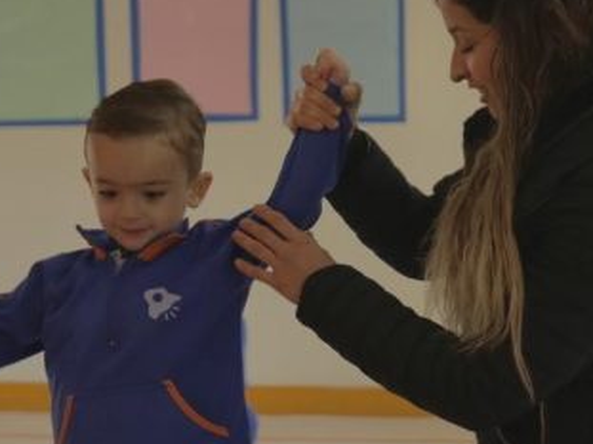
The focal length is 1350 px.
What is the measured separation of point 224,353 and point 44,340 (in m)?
0.28

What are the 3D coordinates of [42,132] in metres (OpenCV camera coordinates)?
(-1.07, -0.38, 5.71)

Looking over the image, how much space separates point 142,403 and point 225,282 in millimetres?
207

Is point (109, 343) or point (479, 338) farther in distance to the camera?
point (109, 343)

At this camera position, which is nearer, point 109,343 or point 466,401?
point 466,401

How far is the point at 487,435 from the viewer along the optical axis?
172 centimetres

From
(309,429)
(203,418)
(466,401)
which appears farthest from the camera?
(309,429)

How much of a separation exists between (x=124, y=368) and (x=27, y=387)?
13.2ft

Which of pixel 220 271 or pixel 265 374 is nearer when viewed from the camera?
pixel 220 271

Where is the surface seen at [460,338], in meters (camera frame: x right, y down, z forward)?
(0.19, 0.13, 1.56)

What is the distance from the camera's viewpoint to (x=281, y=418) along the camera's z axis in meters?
5.70

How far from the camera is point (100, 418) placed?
6.23 ft

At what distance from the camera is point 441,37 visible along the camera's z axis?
5621 mm

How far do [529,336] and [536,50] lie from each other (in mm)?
336

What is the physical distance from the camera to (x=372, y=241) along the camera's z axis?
203 cm

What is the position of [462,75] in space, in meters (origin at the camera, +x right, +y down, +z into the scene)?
(0.21, -0.19, 1.70)

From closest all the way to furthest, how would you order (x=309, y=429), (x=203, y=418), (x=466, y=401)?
(x=466, y=401) < (x=203, y=418) < (x=309, y=429)

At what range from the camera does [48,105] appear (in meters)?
5.70

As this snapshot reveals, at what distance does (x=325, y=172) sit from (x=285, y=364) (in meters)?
3.93

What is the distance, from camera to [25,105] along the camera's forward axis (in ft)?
18.7

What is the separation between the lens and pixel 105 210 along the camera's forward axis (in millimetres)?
1931

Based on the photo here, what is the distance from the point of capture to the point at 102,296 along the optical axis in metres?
1.94

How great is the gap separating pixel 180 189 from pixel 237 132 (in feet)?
12.2
